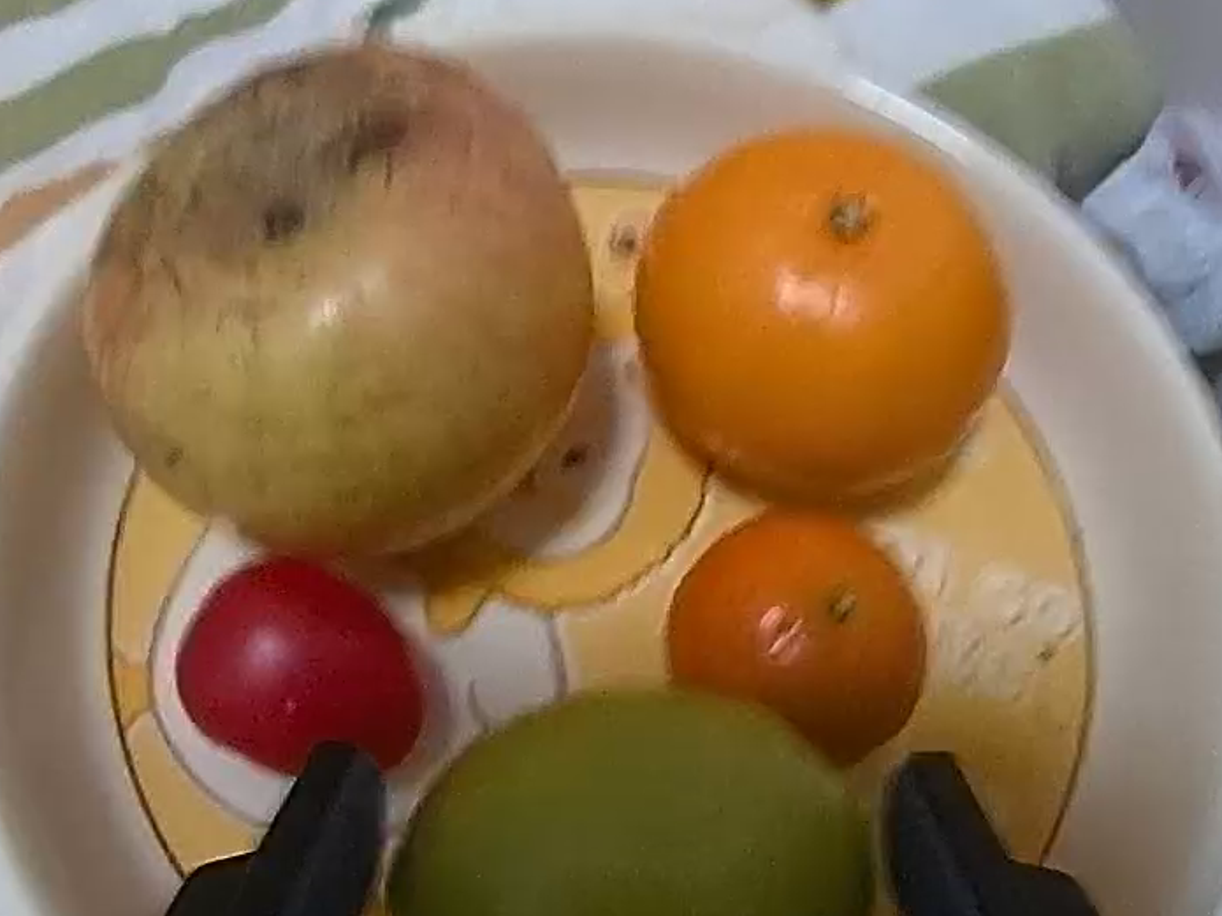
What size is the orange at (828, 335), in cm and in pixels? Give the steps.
Real size ≈ 5.6 cm
Edge pixels: (762, 137), (881, 494)
Size in the image = √((881 - 762)² + (494 - 137)²) = 376 px
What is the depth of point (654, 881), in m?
0.097
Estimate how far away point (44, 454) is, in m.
0.148
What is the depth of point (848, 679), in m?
0.138
